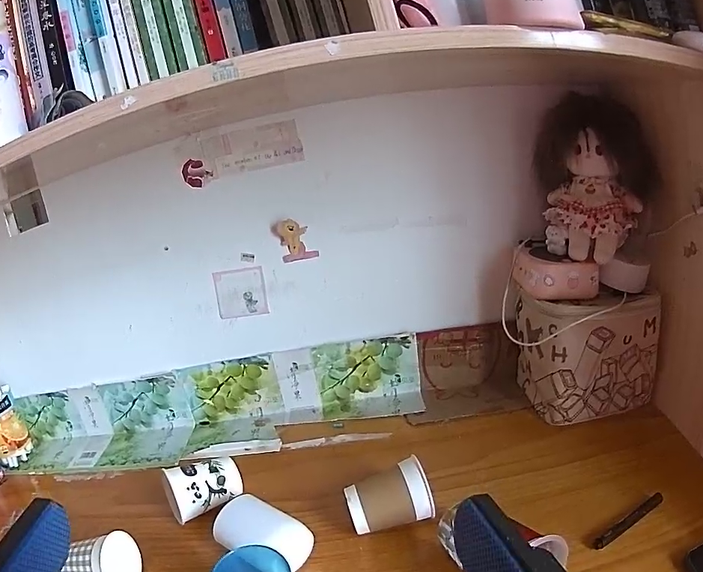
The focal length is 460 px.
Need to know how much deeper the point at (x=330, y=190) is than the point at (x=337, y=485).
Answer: 86 millimetres.
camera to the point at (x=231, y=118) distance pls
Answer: 537 millimetres.
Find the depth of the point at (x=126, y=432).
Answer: 689 millimetres.
